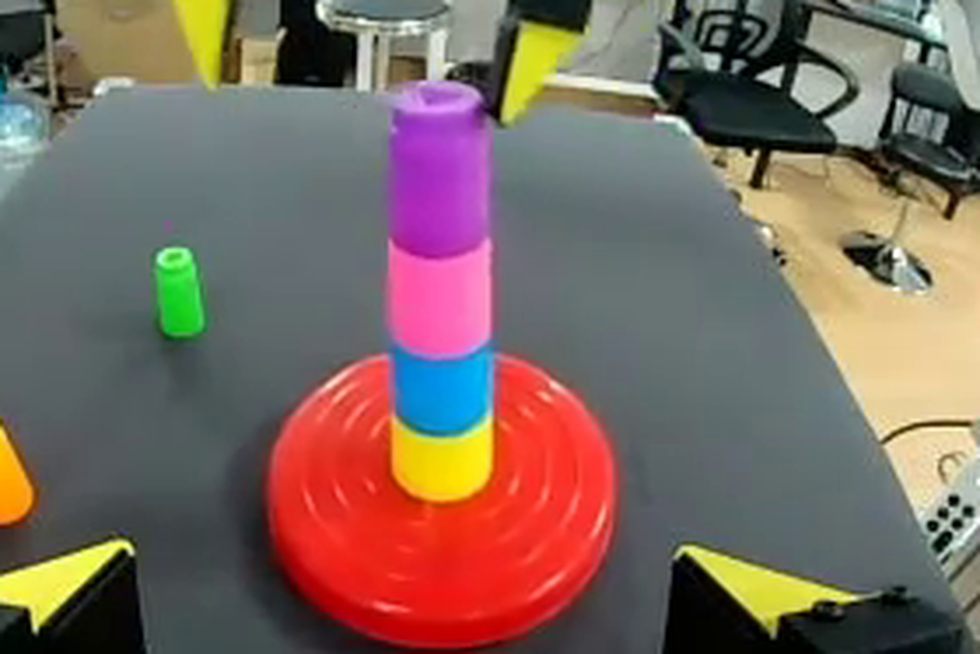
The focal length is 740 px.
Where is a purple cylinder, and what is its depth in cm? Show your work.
Position in the image: (435, 155)
Endpoints: (390, 169), (488, 169)
Size in pixels = 488 - 390 = 98 px
Physical size: about 3.6 cm
Depth = focal length * physical size / size in pixels = 740 * 3.6 / 98 = 27.2 cm
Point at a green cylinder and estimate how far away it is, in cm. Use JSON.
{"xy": [180, 292], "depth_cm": 45.3}
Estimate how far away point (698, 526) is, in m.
0.372
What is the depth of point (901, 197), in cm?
271.3
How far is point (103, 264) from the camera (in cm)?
53.9
